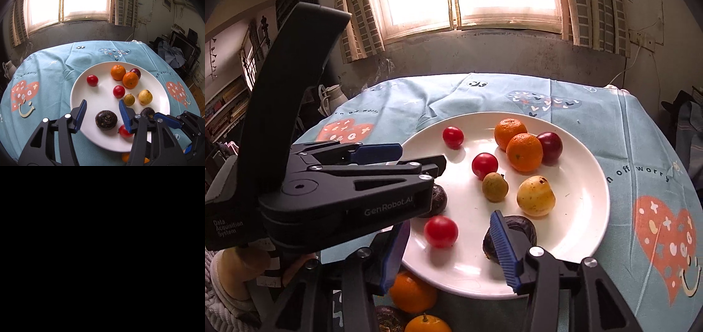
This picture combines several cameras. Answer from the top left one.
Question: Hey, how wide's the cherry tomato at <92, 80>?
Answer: 31 millimetres

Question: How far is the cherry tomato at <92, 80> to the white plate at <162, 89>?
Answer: 209 millimetres

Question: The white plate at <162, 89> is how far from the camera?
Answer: 185 millimetres

